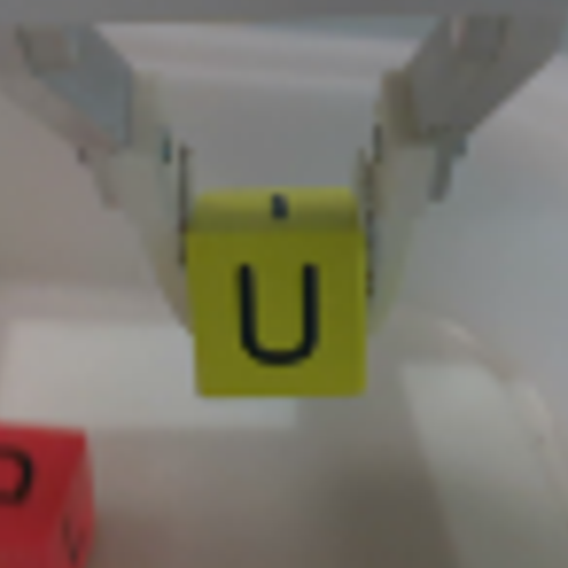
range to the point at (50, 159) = 26.9 centimetres
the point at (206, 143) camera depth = 26.7 centimetres
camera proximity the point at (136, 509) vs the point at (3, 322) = The point at (136, 509)
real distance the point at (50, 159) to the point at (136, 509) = 11.6 centimetres
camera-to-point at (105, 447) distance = 24.1 centimetres
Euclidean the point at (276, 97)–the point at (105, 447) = 12.1 centimetres
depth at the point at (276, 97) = 26.3 centimetres
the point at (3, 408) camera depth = 24.9 centimetres
